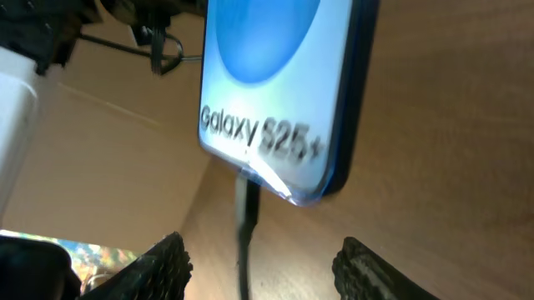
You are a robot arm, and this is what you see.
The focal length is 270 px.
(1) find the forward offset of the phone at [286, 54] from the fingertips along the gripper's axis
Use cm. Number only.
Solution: 0.6
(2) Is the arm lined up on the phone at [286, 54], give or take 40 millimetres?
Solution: no
